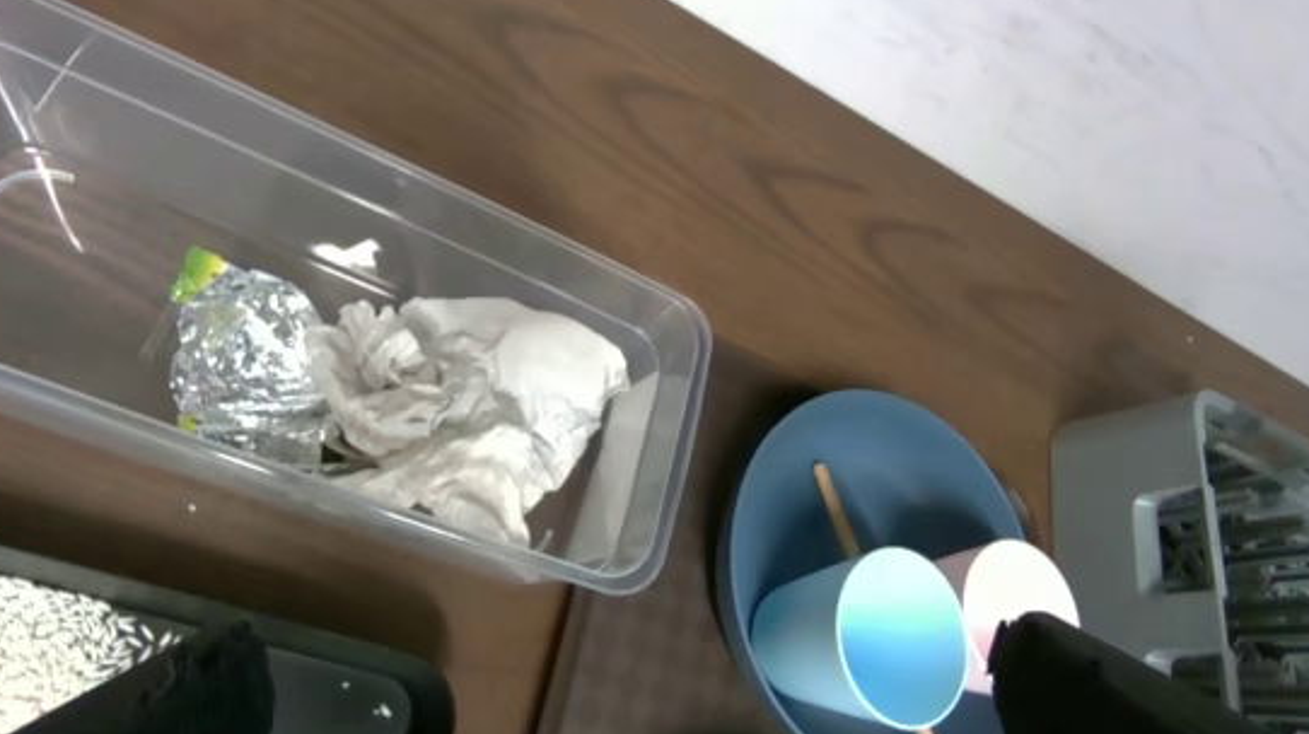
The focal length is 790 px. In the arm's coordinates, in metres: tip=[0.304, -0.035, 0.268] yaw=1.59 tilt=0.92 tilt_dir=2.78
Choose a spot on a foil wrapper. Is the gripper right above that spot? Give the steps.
Foil wrapper: pixel (247, 358)
Where the gripper would land: (336, 677)
Gap right in the picture ≈ -0.055 m
Gap up in the picture ≈ 0.121 m
Picture right, in the arm's axes = (cos(yaw), sin(yaw)) = (cos(1.59), sin(1.59)) = (-0.019, 1.000)
Picture up, in the arm's axes = (-sin(yaw), cos(yaw)) = (-1.000, -0.019)
Move = gap right × picture right + gap up × picture up = -0.055 × (-0.019, 1.000) + 0.121 × (-1.000, -0.019) = (-0.120, -0.057) m
Goal = tip + move = (0.304, -0.035) + (-0.120, -0.057) = (0.184, -0.092) m
Length of the move = √((-0.120)² + (-0.057)²) = 0.133 m
Lined up (within 0.02 m)? 0.133 ≥ 0.02, so no
